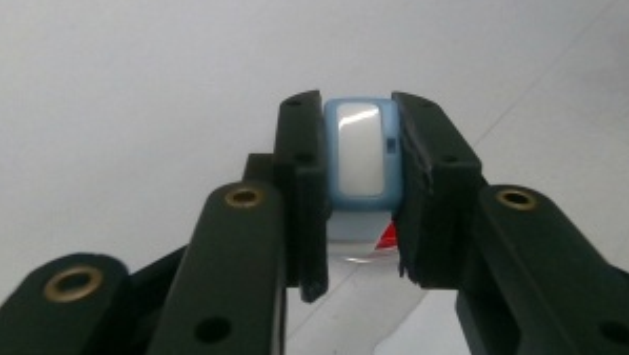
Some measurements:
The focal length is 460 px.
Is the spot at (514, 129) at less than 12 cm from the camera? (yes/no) no
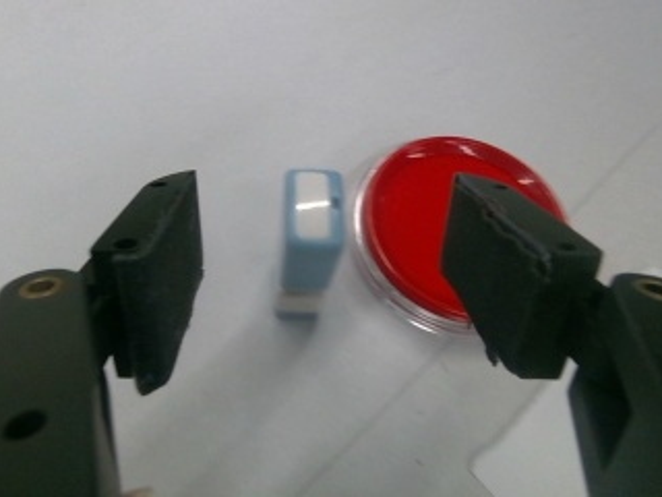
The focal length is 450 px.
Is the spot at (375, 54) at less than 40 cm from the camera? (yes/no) yes
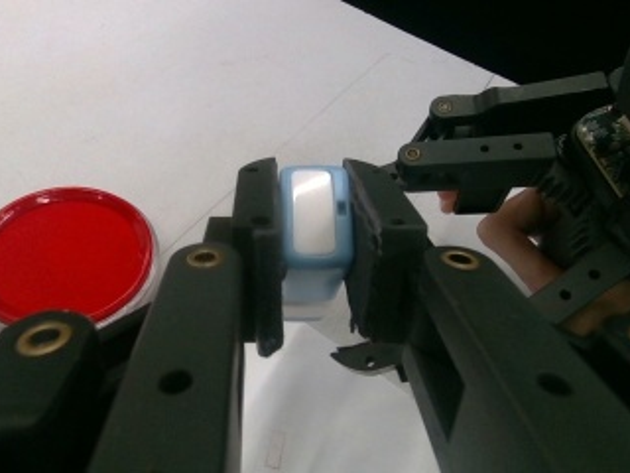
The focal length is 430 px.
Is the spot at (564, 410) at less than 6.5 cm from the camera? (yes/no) yes
